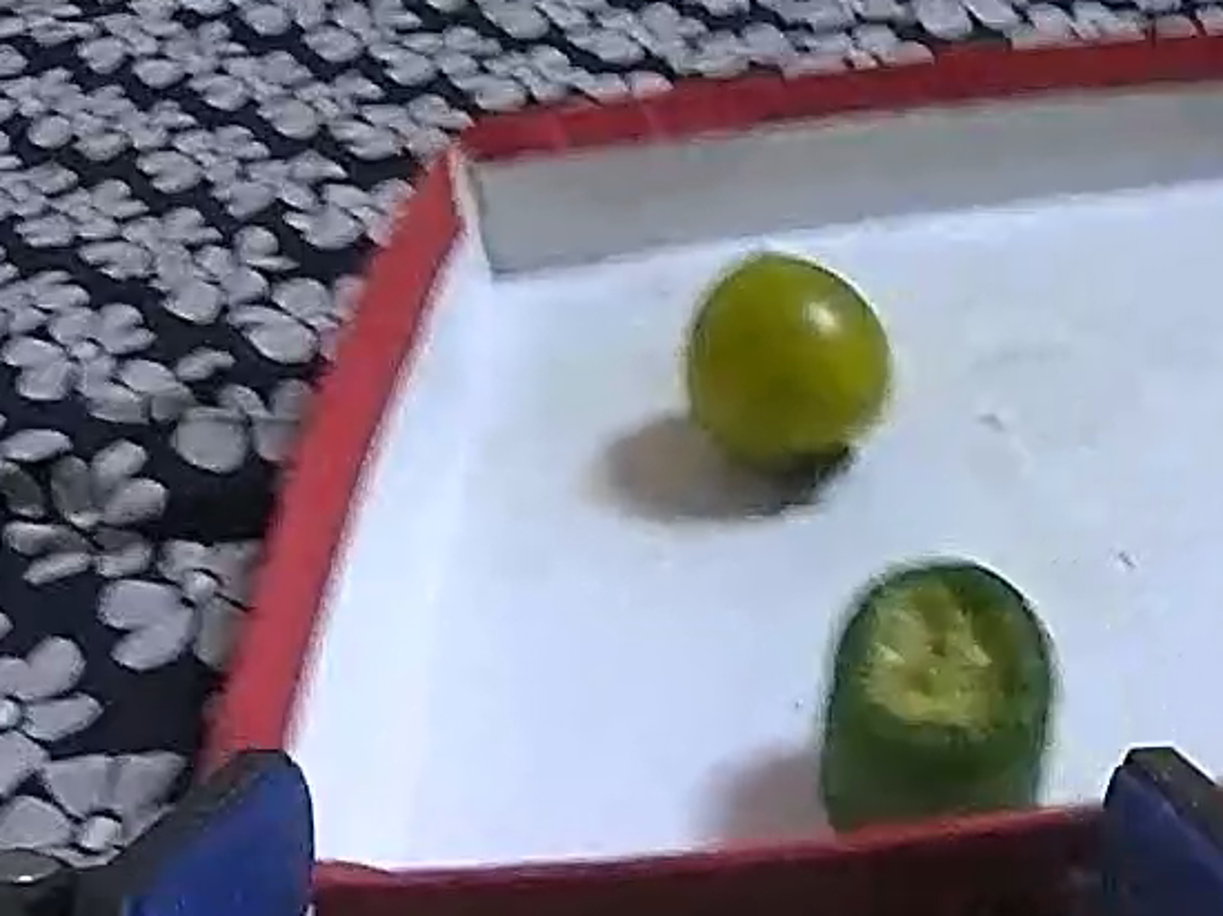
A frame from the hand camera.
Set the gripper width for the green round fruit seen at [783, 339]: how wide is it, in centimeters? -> 3.4 centimeters
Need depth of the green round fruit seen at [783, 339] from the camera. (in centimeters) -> 26.7 centimeters
